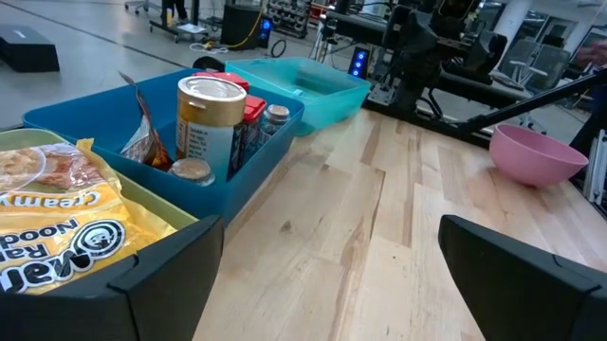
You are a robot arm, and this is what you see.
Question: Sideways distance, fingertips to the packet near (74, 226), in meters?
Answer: 0.129 m left

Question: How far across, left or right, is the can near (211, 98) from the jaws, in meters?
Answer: 0.088 m left

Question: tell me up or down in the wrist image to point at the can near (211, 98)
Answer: Up

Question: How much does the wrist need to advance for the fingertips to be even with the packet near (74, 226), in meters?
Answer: 0.040 m

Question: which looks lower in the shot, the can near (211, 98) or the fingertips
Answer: The fingertips

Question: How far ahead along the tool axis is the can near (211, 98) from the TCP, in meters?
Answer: 0.160 m

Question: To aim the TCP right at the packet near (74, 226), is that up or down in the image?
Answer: Down

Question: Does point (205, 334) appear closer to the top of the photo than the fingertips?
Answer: No

